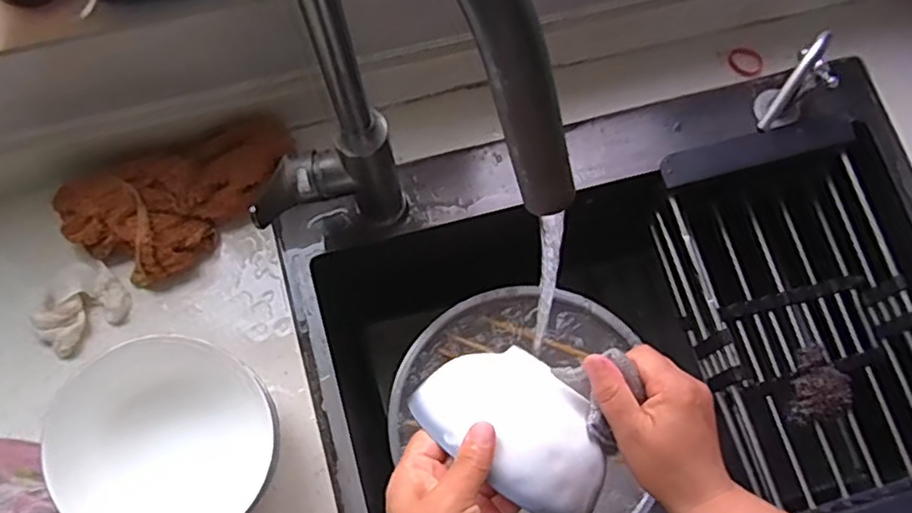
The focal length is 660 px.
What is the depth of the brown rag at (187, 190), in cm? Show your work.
Opposite edges: (65, 238), (294, 141)
True size ~ 22.0 cm
Apparent size = sqrt((294 - 65)**2 + (238 - 141)**2) = 249 px
Distance from the camera = focal length * true size / apparent size = 660 * 22.0 / 249 = 58.3 cm
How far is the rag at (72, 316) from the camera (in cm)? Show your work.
Opposite edges: (35, 336), (120, 279)
True size ~ 8.9 cm
Apparent size = sqrt((120 - 35)**2 + (336 - 279)**2) = 102 px
Distance from the camera = focal length * true size / apparent size = 660 * 8.9 / 102 = 57.6 cm
